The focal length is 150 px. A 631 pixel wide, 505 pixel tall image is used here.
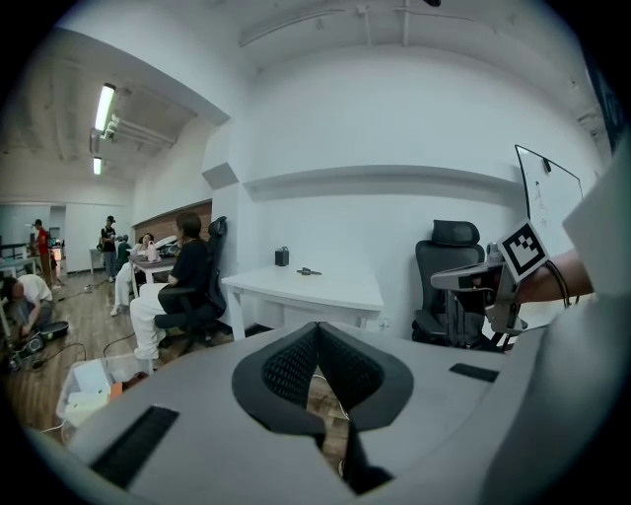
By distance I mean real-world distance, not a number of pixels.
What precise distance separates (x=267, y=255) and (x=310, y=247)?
0.445m

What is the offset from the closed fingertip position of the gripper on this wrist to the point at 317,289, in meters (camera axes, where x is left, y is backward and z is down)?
(-0.002, -0.582, 0.126)

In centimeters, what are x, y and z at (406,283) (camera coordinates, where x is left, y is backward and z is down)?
(-70.3, -103.6, 24.7)

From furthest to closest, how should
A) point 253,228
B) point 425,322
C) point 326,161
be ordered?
point 253,228 > point 326,161 > point 425,322

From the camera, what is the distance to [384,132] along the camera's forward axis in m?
0.856

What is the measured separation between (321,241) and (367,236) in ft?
1.200

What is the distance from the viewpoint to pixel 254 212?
4.634 ft

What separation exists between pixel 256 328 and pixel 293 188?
4.957 ft

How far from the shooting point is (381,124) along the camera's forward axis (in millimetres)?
855

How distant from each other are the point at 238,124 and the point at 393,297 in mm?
2068

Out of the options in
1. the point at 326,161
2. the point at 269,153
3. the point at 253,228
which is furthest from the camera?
the point at 253,228

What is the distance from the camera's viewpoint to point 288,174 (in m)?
1.110

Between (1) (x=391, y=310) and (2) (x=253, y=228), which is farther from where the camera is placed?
(2) (x=253, y=228)

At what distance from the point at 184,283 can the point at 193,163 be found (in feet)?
6.132

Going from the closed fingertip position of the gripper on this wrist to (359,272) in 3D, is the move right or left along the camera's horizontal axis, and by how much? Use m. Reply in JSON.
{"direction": "right", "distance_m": 0.306}

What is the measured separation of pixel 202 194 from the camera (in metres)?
1.551

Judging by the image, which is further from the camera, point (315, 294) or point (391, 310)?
point (391, 310)

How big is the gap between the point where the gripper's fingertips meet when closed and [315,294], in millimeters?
527

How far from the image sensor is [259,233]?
1409 mm

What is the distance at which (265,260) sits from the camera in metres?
1.405

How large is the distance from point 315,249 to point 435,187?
1092mm

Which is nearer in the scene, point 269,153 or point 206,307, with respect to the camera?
point 206,307

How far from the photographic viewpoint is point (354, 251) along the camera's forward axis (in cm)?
114.6

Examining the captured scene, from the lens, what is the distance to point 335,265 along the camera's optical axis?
47.22 inches

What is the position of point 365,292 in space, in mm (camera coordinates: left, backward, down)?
(-226, -649, 187)

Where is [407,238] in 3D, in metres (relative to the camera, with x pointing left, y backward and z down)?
(-0.692, -1.017, -0.102)

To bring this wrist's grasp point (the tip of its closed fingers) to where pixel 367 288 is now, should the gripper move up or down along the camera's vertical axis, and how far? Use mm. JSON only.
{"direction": "down", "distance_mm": 130}
